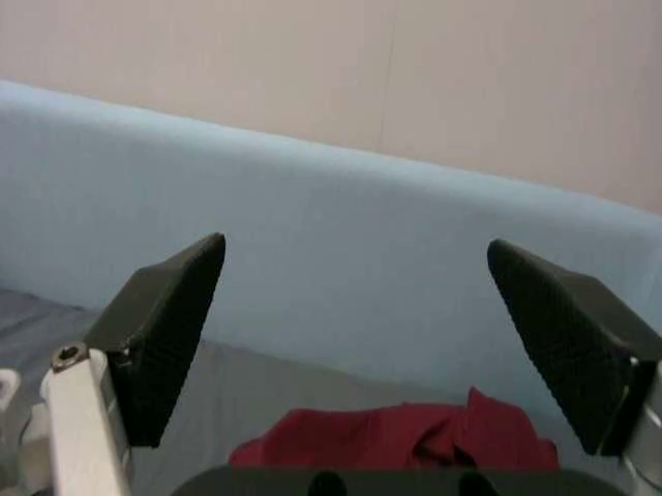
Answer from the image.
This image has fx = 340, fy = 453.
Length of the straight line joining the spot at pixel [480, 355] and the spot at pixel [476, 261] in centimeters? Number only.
13.5
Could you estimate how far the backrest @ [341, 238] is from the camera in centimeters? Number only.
61.1
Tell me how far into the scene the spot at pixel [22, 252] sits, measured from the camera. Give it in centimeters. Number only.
75.0
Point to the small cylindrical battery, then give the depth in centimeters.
Not visible.
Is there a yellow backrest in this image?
No.
